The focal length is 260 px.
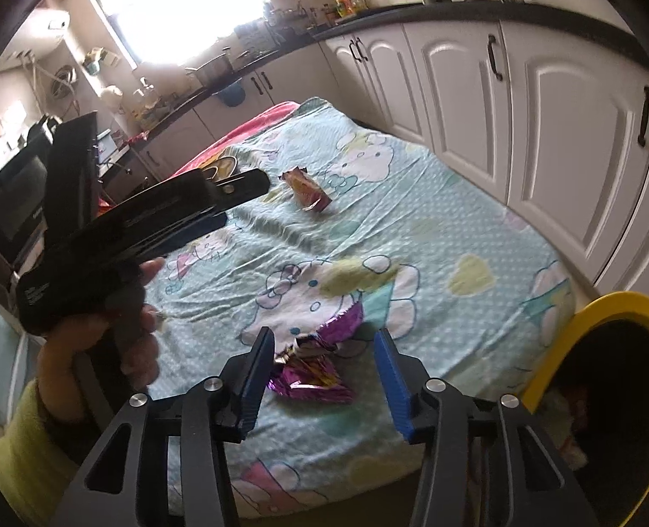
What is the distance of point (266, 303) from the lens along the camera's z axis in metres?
0.208

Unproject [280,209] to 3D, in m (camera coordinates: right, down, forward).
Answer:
(-0.048, -0.060, 0.280)

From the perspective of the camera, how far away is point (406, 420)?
0.215ft

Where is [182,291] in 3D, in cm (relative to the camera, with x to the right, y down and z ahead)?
(-16.2, 3.1, 26.6)

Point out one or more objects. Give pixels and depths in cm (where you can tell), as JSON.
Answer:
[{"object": "crumpled purple foil wrapper", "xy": [315, 365], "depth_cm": 14.6}, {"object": "yellow-rimmed black trash bin", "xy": [598, 306]}]

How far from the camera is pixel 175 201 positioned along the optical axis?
0.350ft

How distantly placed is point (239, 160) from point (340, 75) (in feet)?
4.156

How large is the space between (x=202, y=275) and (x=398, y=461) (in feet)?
0.841

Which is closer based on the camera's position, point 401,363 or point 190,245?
point 401,363

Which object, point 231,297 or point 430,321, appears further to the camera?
point 231,297

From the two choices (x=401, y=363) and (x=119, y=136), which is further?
(x=119, y=136)

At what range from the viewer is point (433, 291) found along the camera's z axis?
15.8cm

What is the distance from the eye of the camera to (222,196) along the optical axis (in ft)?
0.462

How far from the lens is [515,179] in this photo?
1.965 ft

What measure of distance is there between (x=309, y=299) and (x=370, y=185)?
5.15 inches

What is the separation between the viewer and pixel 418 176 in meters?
0.230

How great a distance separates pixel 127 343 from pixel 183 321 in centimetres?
12.2

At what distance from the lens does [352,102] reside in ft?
4.556
